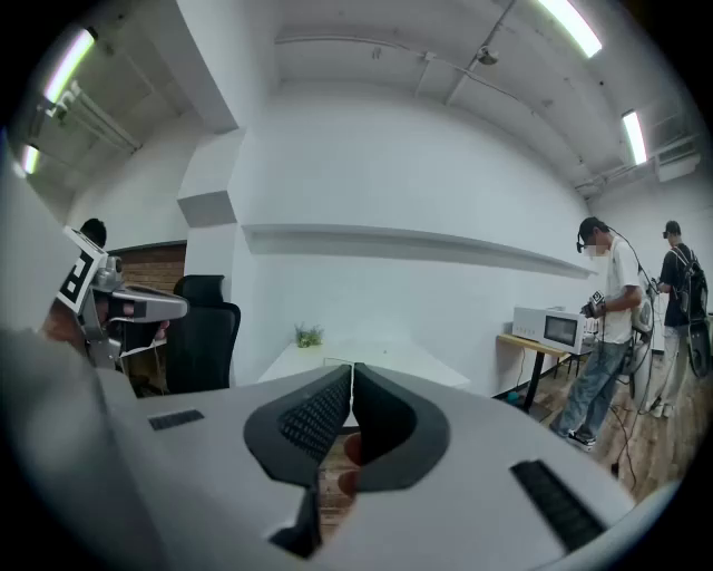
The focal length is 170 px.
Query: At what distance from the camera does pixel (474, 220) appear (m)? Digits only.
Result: 1.073
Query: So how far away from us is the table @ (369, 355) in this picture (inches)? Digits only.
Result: 32.8
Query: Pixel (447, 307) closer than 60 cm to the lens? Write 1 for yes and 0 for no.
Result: 0
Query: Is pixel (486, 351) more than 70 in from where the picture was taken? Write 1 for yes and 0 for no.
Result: 0
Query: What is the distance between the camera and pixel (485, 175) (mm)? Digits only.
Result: 1135
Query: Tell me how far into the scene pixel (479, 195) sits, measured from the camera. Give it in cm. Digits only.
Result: 110.2
